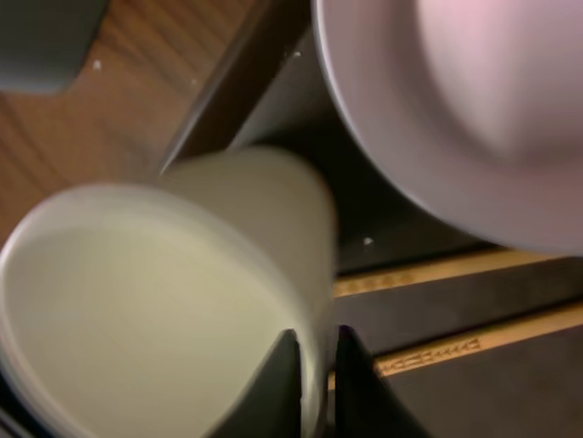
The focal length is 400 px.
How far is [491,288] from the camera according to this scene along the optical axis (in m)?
0.145

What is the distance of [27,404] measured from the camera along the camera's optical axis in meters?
0.241

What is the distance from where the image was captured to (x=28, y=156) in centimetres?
19.5

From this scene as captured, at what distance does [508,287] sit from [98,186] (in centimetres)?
18.0

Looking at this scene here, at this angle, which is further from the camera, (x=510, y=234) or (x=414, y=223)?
(x=414, y=223)

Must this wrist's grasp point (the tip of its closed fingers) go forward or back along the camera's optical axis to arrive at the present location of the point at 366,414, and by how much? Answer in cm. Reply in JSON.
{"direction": "back", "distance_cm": 3.8}

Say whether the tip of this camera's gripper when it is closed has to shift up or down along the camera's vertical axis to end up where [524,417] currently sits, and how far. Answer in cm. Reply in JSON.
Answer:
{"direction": "down", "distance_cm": 4.7}

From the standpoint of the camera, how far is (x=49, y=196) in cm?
19.8

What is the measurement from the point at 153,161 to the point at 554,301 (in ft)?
0.554

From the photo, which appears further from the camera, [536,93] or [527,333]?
[527,333]

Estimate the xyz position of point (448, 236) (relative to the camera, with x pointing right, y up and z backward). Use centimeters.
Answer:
(5.9, -0.7, -14.4)

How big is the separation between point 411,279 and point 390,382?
51mm

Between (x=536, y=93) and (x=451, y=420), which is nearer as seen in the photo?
(x=536, y=93)

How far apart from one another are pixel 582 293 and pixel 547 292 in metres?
0.011

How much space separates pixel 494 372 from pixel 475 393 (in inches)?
0.50

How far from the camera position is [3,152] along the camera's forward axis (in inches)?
7.82

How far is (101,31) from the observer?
165mm

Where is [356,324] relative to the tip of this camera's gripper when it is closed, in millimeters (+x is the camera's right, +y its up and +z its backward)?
(23, -10, -70)

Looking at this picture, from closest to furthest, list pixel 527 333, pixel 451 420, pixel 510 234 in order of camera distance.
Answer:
pixel 510 234
pixel 527 333
pixel 451 420

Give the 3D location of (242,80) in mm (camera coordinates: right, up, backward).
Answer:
(-18, 52, -149)

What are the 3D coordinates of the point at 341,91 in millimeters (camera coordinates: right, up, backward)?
(13, 31, -96)

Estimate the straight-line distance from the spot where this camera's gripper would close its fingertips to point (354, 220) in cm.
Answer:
7.1

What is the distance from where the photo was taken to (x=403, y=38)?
0.127 metres

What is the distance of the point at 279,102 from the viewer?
0.490 ft

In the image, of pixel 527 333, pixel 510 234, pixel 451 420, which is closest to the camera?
pixel 510 234

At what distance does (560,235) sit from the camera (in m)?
0.093
